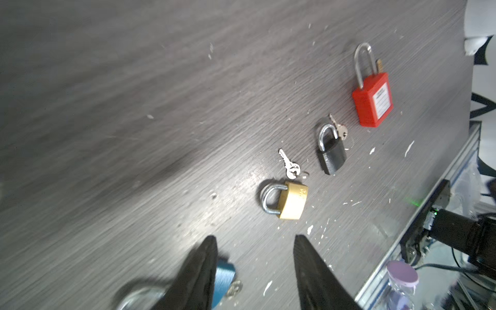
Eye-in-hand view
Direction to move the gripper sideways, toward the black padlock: right.
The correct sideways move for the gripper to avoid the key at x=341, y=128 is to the left.
